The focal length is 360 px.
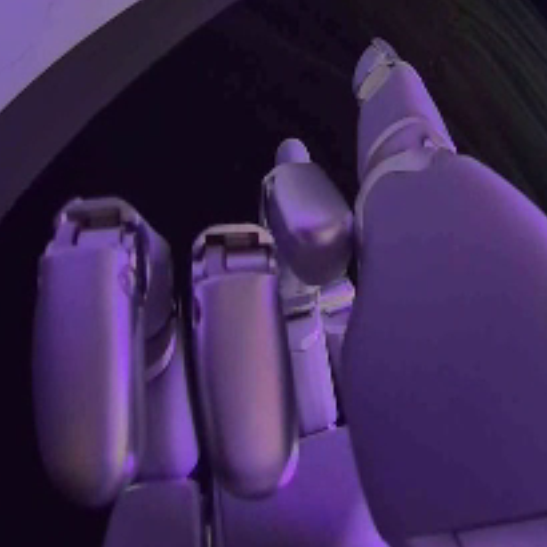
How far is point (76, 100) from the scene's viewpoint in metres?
0.28

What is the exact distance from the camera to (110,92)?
32.5cm

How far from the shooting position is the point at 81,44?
249 mm

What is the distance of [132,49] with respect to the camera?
12.36 inches

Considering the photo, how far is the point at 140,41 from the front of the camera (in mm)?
316
